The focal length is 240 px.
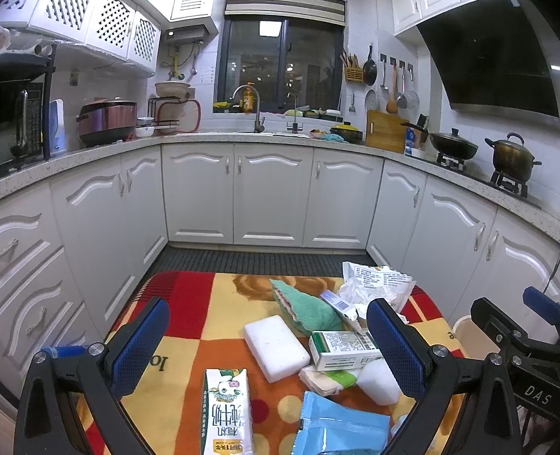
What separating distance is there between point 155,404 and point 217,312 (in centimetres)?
18.5

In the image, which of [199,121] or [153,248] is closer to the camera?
[153,248]

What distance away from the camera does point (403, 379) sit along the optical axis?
66mm

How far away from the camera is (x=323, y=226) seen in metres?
1.527

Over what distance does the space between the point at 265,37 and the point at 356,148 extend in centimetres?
136.7

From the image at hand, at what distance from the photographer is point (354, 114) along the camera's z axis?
1738 mm

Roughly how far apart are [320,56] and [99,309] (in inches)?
92.53

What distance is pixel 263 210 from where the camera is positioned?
4.768 feet

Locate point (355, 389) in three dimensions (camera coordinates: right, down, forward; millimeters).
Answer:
(99, 205, 235)

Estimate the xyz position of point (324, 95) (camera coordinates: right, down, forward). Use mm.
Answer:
(399, -1156, 1805)

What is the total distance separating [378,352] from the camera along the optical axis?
0.244 m

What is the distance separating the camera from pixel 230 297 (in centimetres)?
39.3

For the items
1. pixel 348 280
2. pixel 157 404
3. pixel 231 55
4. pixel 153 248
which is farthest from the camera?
pixel 231 55

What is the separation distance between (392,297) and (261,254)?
1251mm

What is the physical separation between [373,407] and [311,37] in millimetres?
2381

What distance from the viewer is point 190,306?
0.358m

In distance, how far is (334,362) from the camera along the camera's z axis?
238 mm

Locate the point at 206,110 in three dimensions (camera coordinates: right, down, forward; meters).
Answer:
(-0.583, -0.950, 1.660)

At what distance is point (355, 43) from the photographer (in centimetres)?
145.0

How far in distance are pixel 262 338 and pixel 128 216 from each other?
95.6cm

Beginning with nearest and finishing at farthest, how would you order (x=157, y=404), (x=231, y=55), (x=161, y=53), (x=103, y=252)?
(x=157, y=404) → (x=103, y=252) → (x=161, y=53) → (x=231, y=55)

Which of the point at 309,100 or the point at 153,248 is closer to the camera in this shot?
the point at 153,248

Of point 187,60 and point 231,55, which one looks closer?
point 187,60
